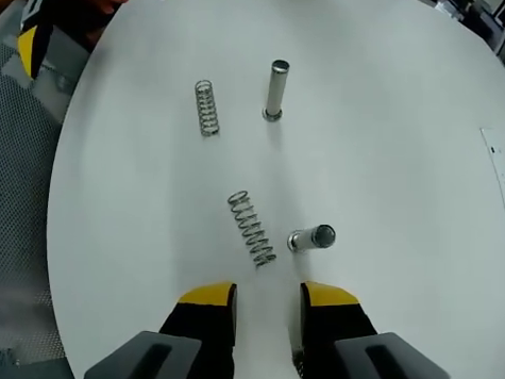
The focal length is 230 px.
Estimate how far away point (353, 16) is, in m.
0.26
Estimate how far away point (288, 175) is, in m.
0.17
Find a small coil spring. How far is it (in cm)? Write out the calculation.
Pixel: (253, 233)
Endpoints: (235, 193), (266, 263)
Size in pixels = sqrt((266 - 235)^2 + (263 - 193)^2) = 77 px
Real size ≈ 5.4 cm
Distance = focal length * real size / size in pixels = 230 * 5.4 / 77 = 16.1 cm
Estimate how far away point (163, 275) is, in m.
0.14
